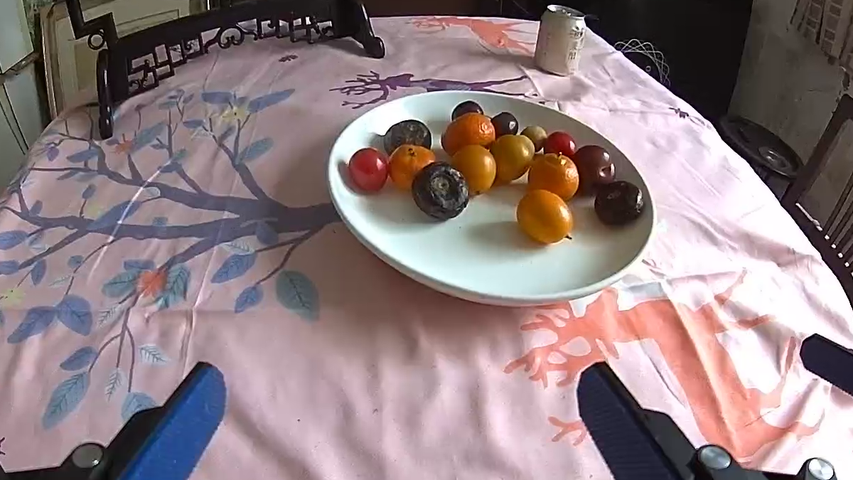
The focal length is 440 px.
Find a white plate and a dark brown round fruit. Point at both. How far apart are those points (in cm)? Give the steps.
White plate: pixel (476, 255), depth: about 29.4 cm
Dark brown round fruit: pixel (441, 191), depth: about 30.4 cm
Offset in the image plane: about 5.0 cm
Depth offset = 30.4 - 29.4 = 1.0 cm
Total distance = sqrt(offset in the image plane^2 + depth offset^2) = sqrt(5.0^2 + 1.0^2) = 5.1 cm
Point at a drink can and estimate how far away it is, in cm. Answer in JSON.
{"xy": [563, 30], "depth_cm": 50.0}
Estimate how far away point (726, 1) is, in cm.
101.2
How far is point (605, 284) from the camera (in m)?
0.239
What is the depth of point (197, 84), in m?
0.495
